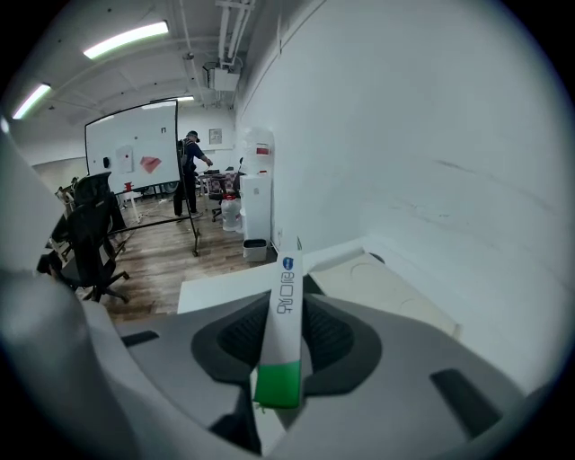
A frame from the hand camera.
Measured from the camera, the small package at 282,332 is 8cm away.
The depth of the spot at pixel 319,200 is 71cm.
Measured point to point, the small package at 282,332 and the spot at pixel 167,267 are 171cm apart.
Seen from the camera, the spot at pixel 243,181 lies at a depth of 118cm.
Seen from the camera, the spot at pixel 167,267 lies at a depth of 115cm.
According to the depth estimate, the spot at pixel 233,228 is 191cm from the camera.
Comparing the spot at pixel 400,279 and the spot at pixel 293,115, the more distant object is the spot at pixel 293,115.
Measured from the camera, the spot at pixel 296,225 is 97cm away.
